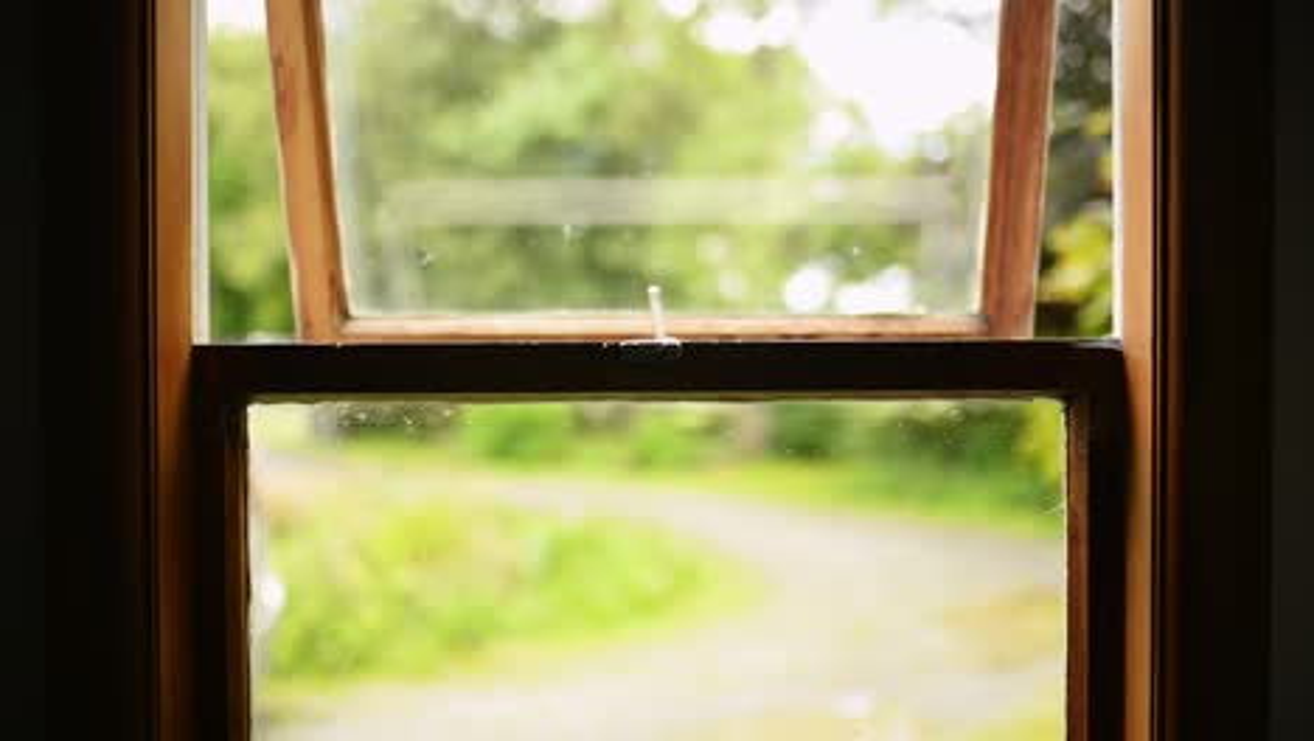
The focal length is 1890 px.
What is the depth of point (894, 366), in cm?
135.1
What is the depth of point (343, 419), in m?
1.399
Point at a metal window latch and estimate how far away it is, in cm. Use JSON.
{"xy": [658, 338], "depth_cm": 144.5}
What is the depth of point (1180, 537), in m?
1.290
